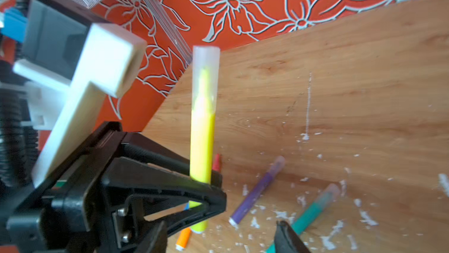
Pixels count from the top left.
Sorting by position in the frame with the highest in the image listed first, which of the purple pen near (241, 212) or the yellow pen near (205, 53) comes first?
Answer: the yellow pen
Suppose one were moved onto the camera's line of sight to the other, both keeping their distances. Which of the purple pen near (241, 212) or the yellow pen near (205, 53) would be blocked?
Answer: the purple pen
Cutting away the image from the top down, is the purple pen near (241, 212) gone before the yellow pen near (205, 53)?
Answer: no
